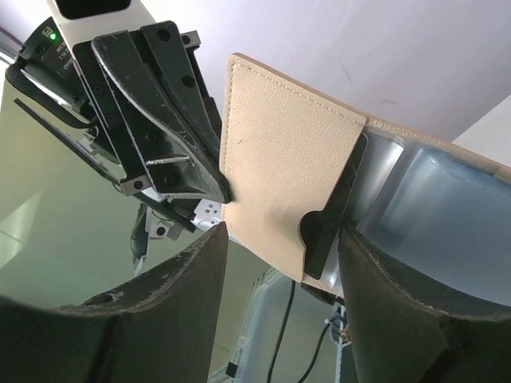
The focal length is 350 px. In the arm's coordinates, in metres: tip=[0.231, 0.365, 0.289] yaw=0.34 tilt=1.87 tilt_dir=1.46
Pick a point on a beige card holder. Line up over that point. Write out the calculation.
Beige card holder: pixel (291, 131)
Going straight down, the gripper lands at: (302, 243)
Gap right in the image ≈ 0.038 m, after correcting for the viewing angle (in raw pixels, the point is left of the landing spot)
Gap up in the image ≈ -0.006 m, after correcting for the viewing angle (in raw pixels, the point is above the landing spot)
Image right, in the arm's axes = (cos(yaw), sin(yaw)) = (cos(0.34), sin(0.34)) = (0.943, 0.333)
Image up, in the arm's axes = (-sin(yaw), cos(yaw)) = (-0.333, 0.943)
Move = gap right × image right + gap up × image up = 0.038 × (0.943, 0.333) + (-0.006) × (-0.333, 0.943) = (0.038, 0.007) m
Goal = tip + move = (0.231, 0.365) + (0.038, 0.007) = (0.269, 0.372) m
Distance to move = √(0.038² + 0.007²) = 0.039 m
Lined up before moving (within 0.02 m)? 0.039 ≥ 0.02, so no
